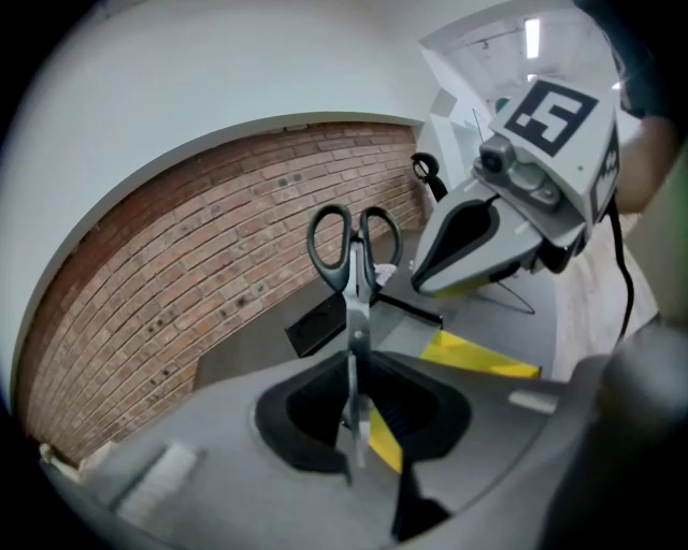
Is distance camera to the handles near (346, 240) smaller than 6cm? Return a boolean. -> false
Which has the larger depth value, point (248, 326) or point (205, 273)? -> point (248, 326)
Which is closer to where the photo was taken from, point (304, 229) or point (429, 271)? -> point (429, 271)
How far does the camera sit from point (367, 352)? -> approximately 10.5cm
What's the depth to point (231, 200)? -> approximately 50.3cm
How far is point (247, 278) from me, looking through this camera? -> approximately 58.9cm
